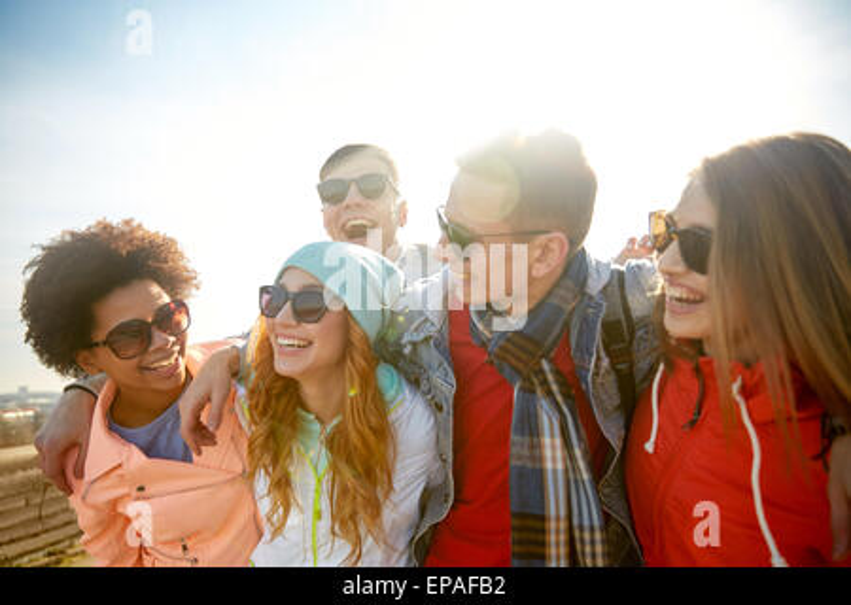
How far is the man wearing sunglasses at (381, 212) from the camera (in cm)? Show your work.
Edge pixels: (348, 144), (409, 282)
Real size ≈ 32.4 cm
Apparent size = √((409 − 348)² + (282 − 144)²) = 151 px
Focal length ≈ 710 px
Distance = focal length × real size ÷ apparent size = 710 × 32.4 ÷ 151 = 152.3 cm
